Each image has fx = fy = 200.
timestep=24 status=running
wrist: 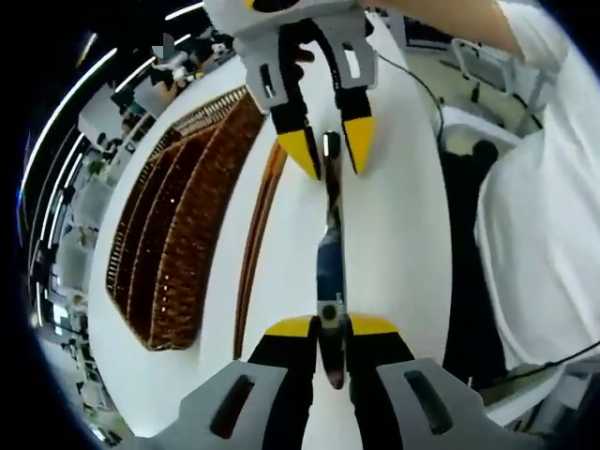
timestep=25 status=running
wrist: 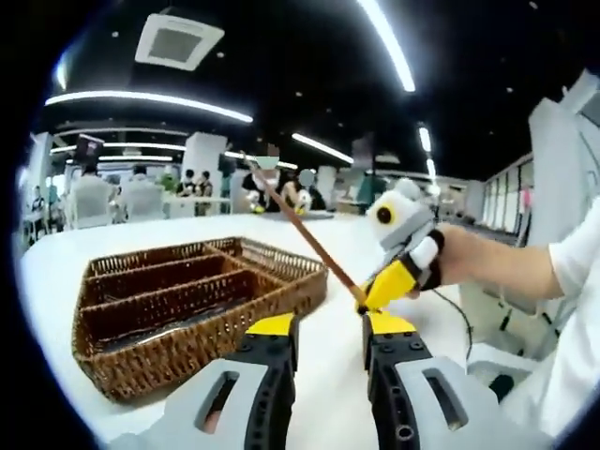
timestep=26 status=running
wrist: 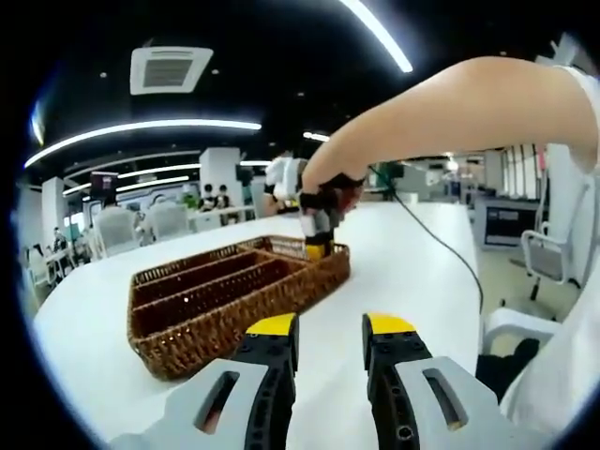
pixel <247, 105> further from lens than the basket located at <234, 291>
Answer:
yes
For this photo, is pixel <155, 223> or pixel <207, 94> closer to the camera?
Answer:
pixel <155, 223>
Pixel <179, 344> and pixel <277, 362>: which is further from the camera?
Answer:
pixel <179, 344>
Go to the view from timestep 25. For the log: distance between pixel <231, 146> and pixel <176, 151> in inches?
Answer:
55.2 inches
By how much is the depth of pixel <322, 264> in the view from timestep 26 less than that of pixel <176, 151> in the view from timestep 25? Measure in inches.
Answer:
122.9 inches
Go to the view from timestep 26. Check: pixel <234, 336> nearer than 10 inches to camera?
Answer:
yes
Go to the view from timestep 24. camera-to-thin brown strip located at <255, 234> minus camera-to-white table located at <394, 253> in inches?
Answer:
1.4 inches
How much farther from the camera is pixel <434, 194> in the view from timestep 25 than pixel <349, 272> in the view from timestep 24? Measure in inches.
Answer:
157.6 inches
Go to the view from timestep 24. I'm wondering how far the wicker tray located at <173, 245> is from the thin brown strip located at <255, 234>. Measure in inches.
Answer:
3.0 inches
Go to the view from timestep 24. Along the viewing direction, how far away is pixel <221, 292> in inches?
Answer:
6.1 inches
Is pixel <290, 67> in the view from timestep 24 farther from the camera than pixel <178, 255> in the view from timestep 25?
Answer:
no
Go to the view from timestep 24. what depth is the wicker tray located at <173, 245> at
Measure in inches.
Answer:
5.3 inches
